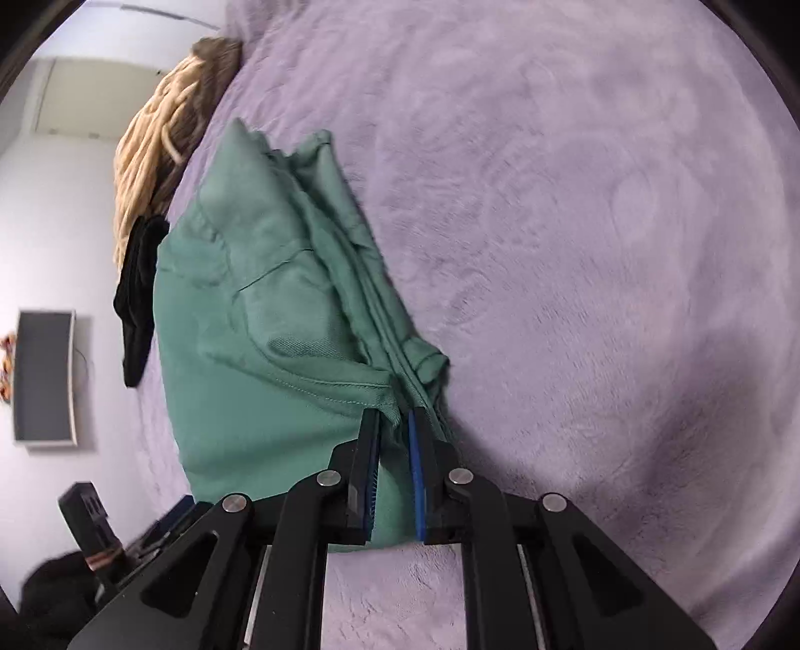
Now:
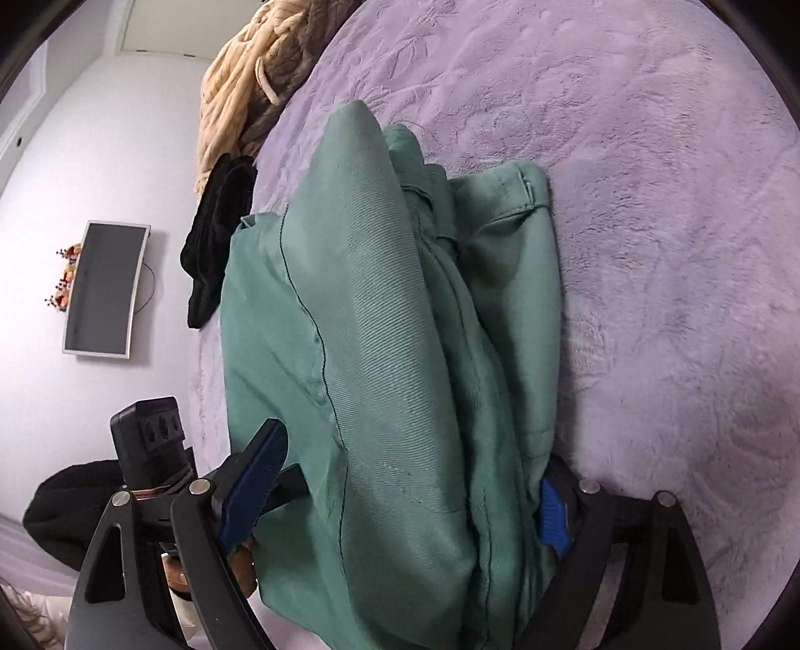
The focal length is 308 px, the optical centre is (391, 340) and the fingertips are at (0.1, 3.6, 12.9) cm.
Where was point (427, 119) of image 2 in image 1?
[277, 135]
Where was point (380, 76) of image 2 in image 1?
[252, 121]
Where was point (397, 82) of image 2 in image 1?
[261, 121]
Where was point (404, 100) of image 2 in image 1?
[265, 130]
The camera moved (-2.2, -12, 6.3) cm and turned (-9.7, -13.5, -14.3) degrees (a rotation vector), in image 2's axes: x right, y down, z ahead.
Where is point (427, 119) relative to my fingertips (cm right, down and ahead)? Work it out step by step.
Same point in image 1: (277, 135)
Lens distortion: too large to triangulate
Estimated depth ≈ 14.5 cm
Right of the camera ≈ 2.1 cm
Down from the camera ≈ -13.0 cm
From the fingertips = (right, down, depth) − fingertips = (2.1, -13.0, 14.5) − (0.1, 3.6, 12.9) = (2.0, -16.6, 1.6) cm
Would closing now pinch that exact spot? no
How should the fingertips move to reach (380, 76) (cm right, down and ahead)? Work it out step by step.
Same point in image 1: (252, 121)
Lens distortion: too large to triangulate
Estimated depth ≈ 18.8 cm
Right of the camera ≈ -0.9 cm
Down from the camera ≈ -22.3 cm
From the fingertips = (right, down, depth) − fingertips = (-0.9, -22.3, 18.8) − (0.1, 3.6, 12.9) = (-1.0, -25.9, 5.9) cm
Would closing now pinch that exact spot? no
